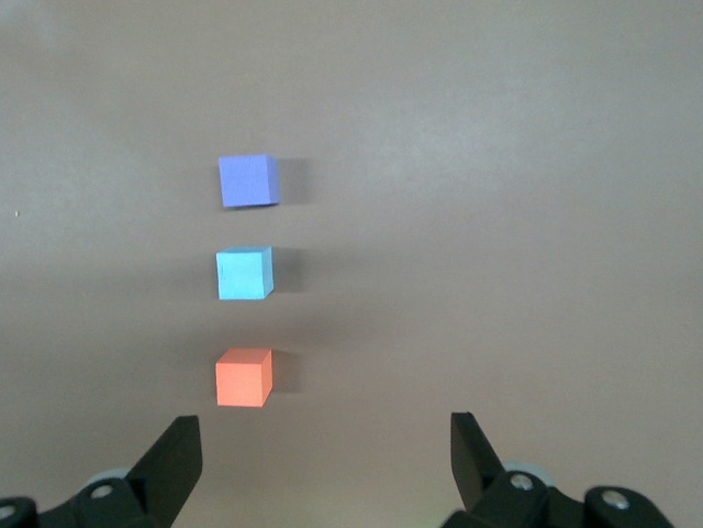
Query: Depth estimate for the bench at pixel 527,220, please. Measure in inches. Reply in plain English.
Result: The bench at pixel 527,220 has a depth from the camera of 22.6 inches.
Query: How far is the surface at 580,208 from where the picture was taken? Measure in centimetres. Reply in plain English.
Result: The range from the camera to the surface at 580,208 is 56.9 centimetres.
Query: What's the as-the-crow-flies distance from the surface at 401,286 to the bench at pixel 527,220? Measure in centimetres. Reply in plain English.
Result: The surface at 401,286 and the bench at pixel 527,220 sit about 19.3 centimetres from each other.
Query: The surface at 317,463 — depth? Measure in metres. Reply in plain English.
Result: Relative to the camera, the surface at 317,463 sits at a depth of 0.654 metres.
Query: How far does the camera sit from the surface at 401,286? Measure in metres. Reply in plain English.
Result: In this image, the depth of the surface at 401,286 is roughly 0.599 metres.
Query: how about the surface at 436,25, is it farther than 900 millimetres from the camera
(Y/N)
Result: N
